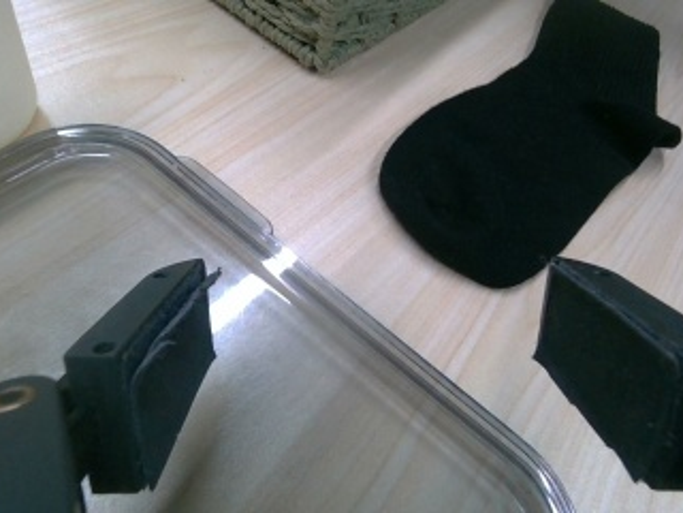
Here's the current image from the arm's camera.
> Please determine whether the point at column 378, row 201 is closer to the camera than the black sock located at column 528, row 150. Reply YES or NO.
YES
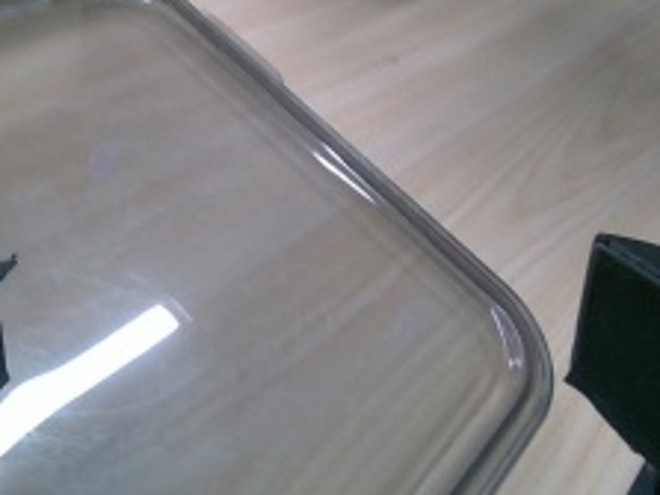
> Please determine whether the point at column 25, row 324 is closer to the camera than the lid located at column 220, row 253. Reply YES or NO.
YES
